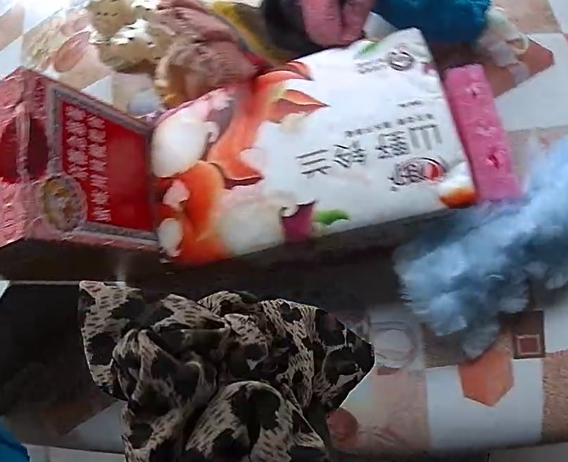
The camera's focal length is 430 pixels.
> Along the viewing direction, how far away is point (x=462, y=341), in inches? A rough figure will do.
8 in or so.
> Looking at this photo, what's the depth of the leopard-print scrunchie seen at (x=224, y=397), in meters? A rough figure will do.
Estimated at 0.08 m.
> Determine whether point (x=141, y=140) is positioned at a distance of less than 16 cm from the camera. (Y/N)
N
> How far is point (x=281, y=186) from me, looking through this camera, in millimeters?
Depth: 195 mm.
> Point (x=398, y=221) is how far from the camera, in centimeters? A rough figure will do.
Somewhere near 18 cm.
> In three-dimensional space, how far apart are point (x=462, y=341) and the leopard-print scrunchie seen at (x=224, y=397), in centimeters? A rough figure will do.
I'd say 16 cm.
